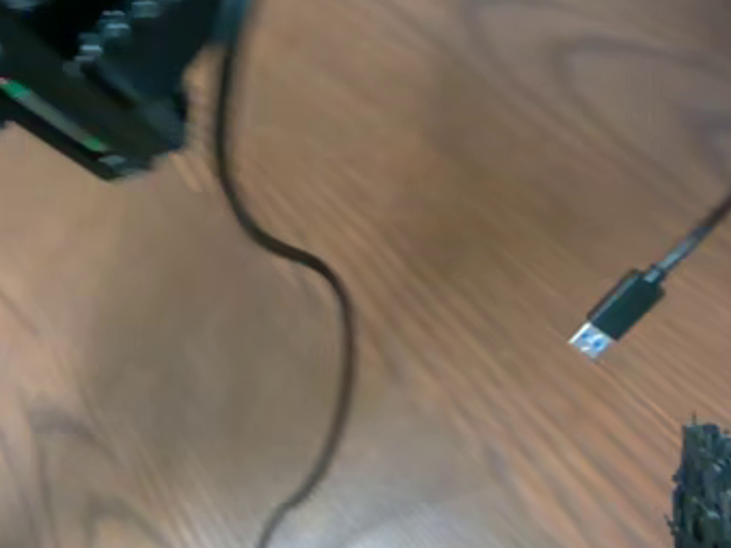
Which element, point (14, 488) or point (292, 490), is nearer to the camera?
point (292, 490)

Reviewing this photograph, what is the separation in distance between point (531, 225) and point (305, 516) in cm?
23.5

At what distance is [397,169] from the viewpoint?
513mm

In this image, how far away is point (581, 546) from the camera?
1.265 feet

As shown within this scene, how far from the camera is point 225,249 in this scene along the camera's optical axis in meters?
0.54

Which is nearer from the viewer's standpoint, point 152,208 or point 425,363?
point 425,363

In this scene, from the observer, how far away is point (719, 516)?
86 mm

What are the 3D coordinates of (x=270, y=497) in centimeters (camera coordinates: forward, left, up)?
(45.0, 6.2, -14.4)

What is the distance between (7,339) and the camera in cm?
57.6

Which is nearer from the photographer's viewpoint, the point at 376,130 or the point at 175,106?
the point at 175,106

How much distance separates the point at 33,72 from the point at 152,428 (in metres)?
0.41

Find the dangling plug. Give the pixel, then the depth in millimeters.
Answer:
[613, 320], 414 millimeters

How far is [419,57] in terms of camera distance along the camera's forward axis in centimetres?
54.7

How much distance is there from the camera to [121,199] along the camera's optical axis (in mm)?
594

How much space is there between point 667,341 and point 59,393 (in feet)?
1.43

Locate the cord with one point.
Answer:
(348, 348)

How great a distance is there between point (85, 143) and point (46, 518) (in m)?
0.45

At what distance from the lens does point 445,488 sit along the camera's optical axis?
0.42m

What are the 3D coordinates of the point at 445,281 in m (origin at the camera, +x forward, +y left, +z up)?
(0.468, -0.051, -0.005)
